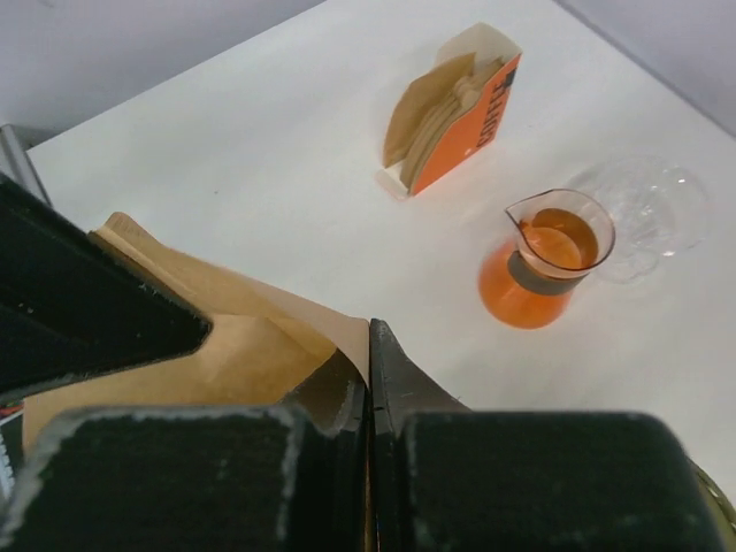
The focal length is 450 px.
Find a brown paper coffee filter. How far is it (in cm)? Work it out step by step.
Position in the image: (426, 92)
Edge pixels: (384, 149), (457, 56)
Size in pixels = √((457 − 384)² + (149 − 56)²) = 118 px
Physical size ≈ 11.8 cm
Depth = focal length × physical size / size in pixels = 450 × 11.8 / 118 = 45.0 cm
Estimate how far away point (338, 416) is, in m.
0.073
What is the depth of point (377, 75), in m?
0.581
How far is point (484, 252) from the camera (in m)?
0.480
